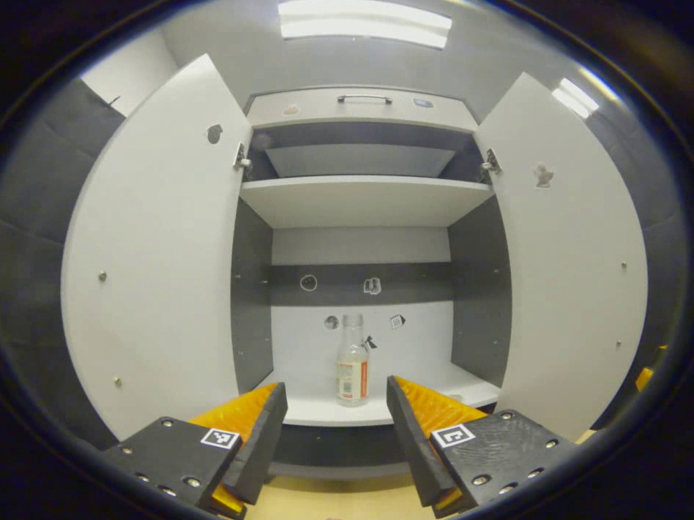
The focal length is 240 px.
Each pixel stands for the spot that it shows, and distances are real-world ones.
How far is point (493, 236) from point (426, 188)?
17.9cm

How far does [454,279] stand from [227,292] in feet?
1.843

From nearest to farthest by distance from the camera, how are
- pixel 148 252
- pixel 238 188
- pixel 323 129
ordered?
pixel 148 252 < pixel 238 188 < pixel 323 129

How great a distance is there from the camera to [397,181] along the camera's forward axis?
0.388 m

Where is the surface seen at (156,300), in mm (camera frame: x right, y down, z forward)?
(-185, 45, 169)

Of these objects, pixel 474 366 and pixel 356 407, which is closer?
pixel 356 407

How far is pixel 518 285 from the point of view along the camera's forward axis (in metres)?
0.322

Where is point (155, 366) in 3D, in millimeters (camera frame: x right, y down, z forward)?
(-183, 116, 146)

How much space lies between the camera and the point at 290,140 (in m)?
0.456

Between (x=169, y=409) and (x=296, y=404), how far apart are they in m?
0.285

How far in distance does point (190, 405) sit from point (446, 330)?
62.9cm

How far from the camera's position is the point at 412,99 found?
1.345ft

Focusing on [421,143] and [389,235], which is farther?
[389,235]

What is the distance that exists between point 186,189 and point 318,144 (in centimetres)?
35.9

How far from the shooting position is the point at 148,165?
14.6cm

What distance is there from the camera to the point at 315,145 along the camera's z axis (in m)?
0.489

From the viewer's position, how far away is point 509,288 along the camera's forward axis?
0.353m

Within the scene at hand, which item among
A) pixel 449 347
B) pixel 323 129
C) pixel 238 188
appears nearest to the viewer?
pixel 238 188

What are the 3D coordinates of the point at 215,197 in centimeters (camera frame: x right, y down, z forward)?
(-18.6, -10.2, 28.6)

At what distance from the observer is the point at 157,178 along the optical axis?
164 mm

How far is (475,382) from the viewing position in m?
0.402

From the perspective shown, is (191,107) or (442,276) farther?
(442,276)

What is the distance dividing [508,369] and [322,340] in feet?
1.509
